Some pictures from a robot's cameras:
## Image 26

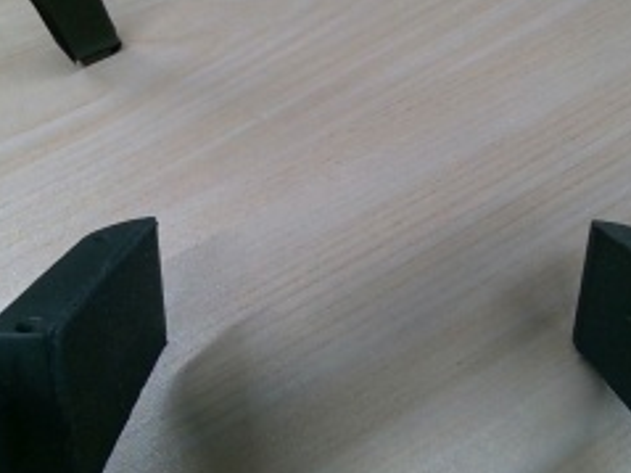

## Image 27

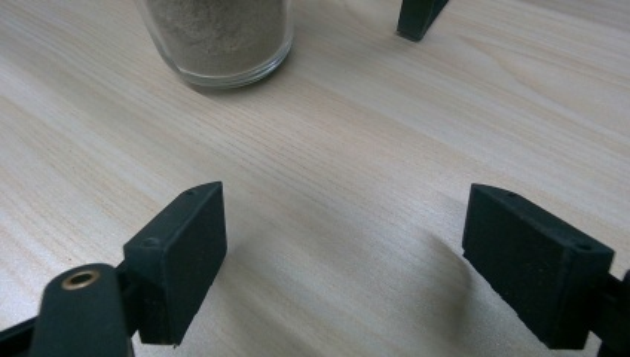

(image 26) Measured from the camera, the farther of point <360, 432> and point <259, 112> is point <259, 112>.
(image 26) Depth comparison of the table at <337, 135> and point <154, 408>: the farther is the table at <337, 135>.
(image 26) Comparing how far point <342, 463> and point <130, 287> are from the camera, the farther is point <342, 463>.
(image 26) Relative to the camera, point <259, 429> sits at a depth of 13.7 centimetres.
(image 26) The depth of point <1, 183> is 18.6 centimetres.
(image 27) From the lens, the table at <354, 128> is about 16.1 centimetres away.
